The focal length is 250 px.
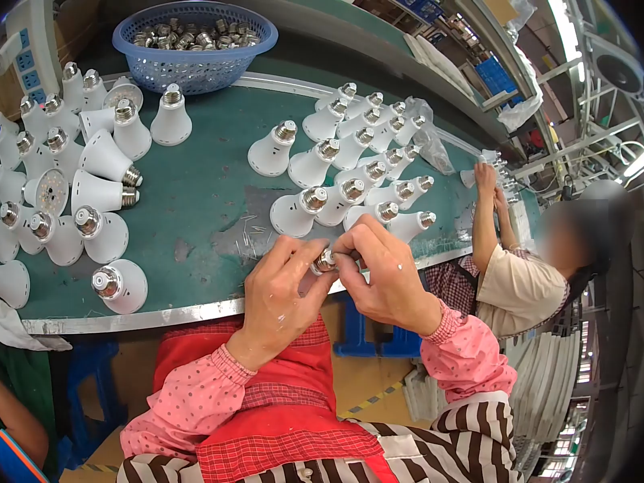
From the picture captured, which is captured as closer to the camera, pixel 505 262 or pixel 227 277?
pixel 227 277

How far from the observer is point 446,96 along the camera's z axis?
813 millimetres

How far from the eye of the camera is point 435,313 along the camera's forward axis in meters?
0.245

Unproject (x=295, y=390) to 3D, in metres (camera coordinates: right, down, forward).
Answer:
(-0.042, 0.248, 0.356)

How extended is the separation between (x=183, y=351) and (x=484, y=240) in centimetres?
70.1

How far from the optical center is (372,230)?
0.239 meters

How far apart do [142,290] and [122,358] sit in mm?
881

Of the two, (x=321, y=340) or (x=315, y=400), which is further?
(x=321, y=340)

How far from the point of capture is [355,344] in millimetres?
1088

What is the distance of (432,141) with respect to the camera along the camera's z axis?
1.885 ft

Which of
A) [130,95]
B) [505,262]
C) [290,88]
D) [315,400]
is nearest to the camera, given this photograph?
[130,95]

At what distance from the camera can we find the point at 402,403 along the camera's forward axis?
1.348 metres

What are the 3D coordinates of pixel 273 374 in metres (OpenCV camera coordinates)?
(-0.082, 0.231, 0.378)

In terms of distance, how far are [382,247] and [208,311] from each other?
0.215 meters

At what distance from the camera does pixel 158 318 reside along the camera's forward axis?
0.239 metres

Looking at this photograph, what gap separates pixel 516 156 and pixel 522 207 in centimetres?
148.5

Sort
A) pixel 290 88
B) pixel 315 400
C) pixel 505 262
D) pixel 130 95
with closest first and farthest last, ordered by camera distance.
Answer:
pixel 130 95
pixel 315 400
pixel 290 88
pixel 505 262

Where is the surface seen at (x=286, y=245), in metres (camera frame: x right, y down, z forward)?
(-0.038, 0.004, 0.261)

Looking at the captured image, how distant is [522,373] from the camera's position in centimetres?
83.4

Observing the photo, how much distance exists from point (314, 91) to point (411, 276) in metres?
0.433

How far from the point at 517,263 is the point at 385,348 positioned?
0.661 meters

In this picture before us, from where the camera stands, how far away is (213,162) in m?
0.321

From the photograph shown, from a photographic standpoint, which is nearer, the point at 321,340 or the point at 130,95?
the point at 130,95
